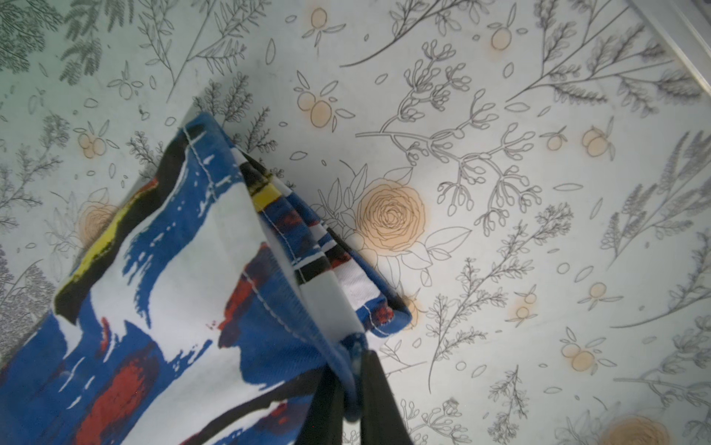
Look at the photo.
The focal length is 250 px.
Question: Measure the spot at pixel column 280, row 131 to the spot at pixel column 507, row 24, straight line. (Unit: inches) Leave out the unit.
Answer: 4.8

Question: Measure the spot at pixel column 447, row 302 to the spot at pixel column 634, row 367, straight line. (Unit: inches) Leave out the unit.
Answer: 4.5

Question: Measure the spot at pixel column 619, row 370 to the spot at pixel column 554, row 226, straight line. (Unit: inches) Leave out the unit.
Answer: 3.7

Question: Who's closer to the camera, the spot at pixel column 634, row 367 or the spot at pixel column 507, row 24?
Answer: spot at pixel column 507, row 24

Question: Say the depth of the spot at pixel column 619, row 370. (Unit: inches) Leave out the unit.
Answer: 5.8

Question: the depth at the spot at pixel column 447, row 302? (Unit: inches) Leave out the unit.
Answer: 5.9

